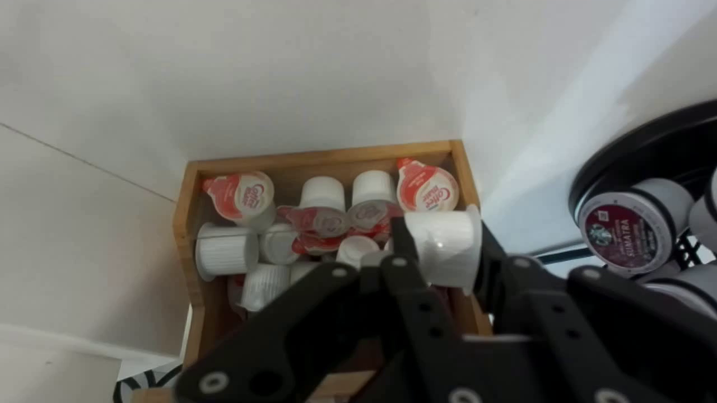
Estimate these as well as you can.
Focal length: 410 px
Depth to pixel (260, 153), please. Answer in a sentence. From the lens, pixel (260, 153) is about 249 mm away.
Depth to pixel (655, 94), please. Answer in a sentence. From the lens, pixel (655, 94) is about 229 mm away.
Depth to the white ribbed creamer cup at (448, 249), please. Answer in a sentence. From the lens, the white ribbed creamer cup at (448, 249) is about 154 mm away.
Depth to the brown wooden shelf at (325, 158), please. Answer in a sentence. From the lens, the brown wooden shelf at (325, 158) is about 248 mm away.
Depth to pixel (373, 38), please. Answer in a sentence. From the lens, pixel (373, 38) is about 191 mm away.
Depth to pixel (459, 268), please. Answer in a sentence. From the lens, pixel (459, 268) is about 155 mm away.
